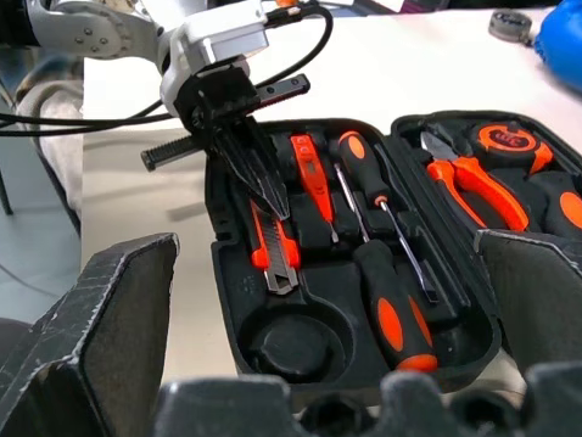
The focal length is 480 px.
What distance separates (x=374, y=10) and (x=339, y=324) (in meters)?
0.96

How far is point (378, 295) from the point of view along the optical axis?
264 mm

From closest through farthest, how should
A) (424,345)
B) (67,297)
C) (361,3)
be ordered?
(67,297) → (424,345) → (361,3)

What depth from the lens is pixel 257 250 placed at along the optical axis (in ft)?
0.94

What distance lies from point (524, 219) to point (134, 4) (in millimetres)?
298

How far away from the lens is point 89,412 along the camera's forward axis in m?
0.06

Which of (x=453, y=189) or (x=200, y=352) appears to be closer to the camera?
(x=200, y=352)

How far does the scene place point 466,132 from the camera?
1.328 ft

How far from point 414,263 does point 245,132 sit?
0.14 meters

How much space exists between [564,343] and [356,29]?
0.65m

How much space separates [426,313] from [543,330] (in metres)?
0.20

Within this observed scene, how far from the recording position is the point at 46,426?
0.06 metres

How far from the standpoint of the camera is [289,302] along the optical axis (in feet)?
0.87

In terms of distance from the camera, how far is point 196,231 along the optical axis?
33.0 centimetres

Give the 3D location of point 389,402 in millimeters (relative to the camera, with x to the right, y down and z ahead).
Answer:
(11, 20, 51)

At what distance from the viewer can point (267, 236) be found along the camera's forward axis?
0.30 metres

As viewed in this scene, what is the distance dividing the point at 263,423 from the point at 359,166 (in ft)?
1.06

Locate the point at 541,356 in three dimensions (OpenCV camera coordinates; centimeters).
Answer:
(4.1, 2.3, 7.8)

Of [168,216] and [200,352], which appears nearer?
[200,352]

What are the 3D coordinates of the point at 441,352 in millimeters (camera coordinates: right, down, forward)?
(81, 72, 255)

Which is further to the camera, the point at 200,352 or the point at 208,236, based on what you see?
the point at 208,236

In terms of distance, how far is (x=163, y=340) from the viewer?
8.9cm

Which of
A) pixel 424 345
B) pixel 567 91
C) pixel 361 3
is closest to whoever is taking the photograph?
pixel 424 345
